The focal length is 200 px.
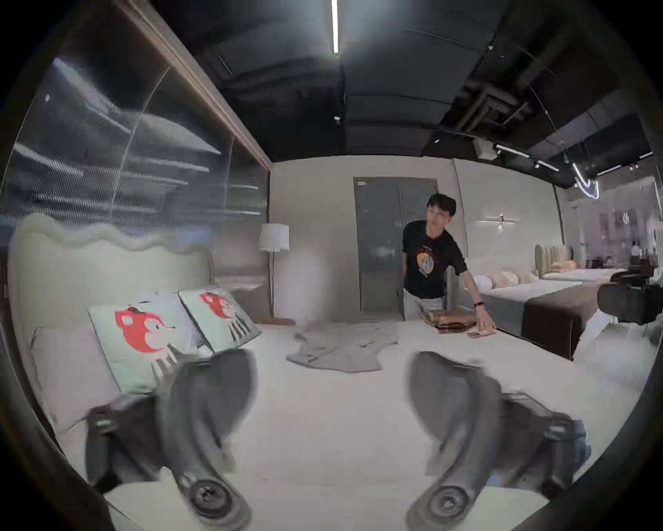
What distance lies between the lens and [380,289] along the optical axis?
2.904 meters

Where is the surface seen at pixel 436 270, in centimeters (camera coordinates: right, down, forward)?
(77.9, 4.2, 132.8)

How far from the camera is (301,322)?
2.906 m

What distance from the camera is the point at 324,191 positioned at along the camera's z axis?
2.970 meters

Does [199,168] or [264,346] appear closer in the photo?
[264,346]

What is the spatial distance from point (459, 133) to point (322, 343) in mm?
3186

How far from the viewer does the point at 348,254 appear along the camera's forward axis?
292.3 cm

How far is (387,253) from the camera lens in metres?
2.909

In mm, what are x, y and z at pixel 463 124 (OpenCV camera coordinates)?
(2406, -2578, 2449)

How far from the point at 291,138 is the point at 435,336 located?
365.0 cm

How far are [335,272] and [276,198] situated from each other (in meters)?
1.542

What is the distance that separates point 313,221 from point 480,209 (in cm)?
296.4

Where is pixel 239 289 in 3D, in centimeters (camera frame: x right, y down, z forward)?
(-102.6, 26.6, 201.5)

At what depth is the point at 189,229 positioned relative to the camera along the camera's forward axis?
1.246 meters

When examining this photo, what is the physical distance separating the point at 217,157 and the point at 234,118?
62.9cm

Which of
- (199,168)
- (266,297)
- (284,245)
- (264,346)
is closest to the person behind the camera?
(264,346)

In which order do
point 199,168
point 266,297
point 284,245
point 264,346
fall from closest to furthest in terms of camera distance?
point 264,346 → point 199,168 → point 284,245 → point 266,297

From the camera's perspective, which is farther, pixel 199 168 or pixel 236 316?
pixel 199 168

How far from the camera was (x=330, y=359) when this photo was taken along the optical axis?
79.5 cm

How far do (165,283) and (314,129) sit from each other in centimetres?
336.2

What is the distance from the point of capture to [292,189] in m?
3.007

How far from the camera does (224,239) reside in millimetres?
1776

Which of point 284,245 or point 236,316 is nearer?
point 236,316
